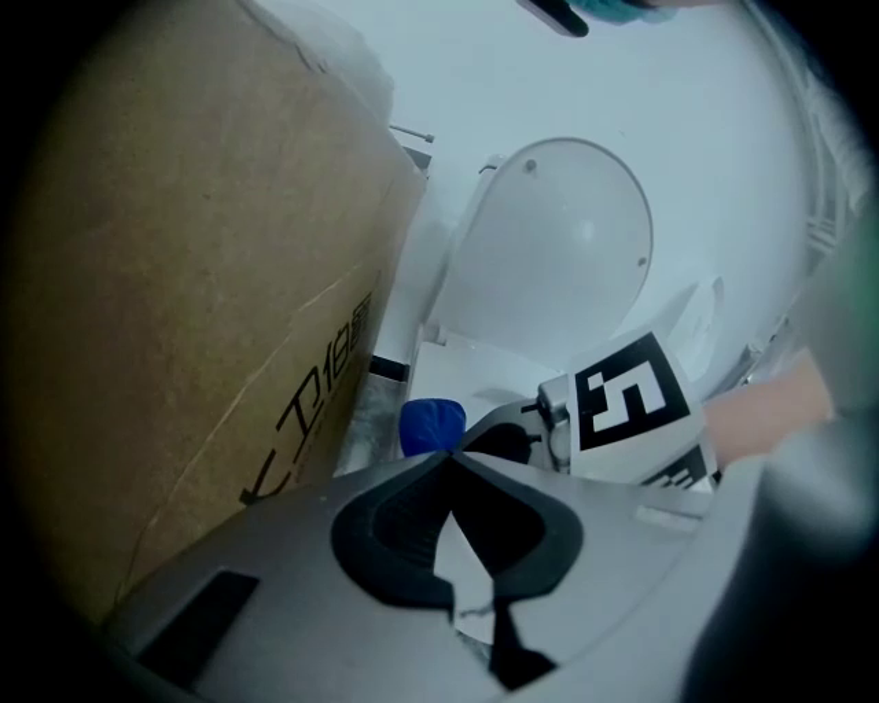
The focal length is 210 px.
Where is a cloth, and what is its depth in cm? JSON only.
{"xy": [430, 426], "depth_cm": 19.1}
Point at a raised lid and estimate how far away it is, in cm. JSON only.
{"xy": [550, 268], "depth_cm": 30.8}
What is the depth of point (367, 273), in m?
0.26
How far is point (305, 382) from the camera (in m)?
0.16
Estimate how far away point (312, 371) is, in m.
0.17
